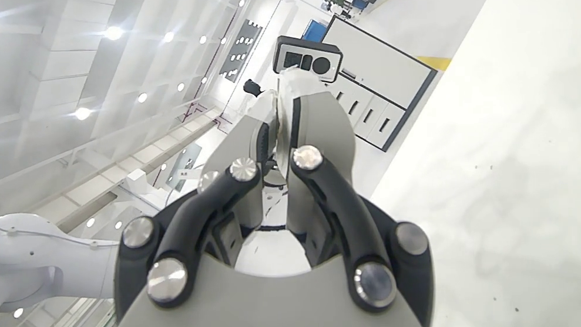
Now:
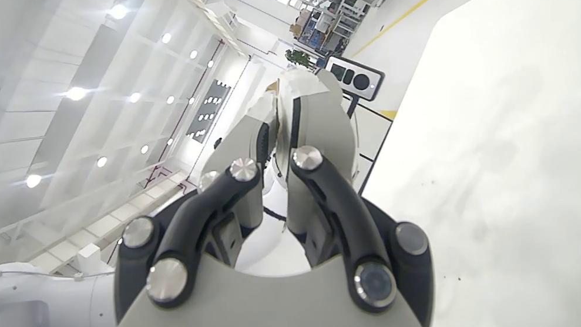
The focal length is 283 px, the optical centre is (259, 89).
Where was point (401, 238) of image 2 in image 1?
on the gripper
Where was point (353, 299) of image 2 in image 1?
on the gripper
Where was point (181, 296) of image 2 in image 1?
on the gripper
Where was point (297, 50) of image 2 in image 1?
out of view
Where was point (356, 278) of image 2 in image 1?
on the gripper
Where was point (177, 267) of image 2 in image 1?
on the gripper
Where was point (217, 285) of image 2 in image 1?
on the gripper
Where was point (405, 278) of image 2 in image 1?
on the gripper
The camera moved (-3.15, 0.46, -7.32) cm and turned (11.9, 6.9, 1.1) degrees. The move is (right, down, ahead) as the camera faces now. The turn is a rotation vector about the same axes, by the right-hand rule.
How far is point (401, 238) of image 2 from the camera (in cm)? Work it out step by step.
Same point in image 1: it moves with the camera, so can't triangulate
Estimated depth ≈ 7.7 cm
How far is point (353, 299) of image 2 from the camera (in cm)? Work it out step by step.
Same point in image 1: it moves with the camera, so can't triangulate
Estimated depth ≈ 6.2 cm
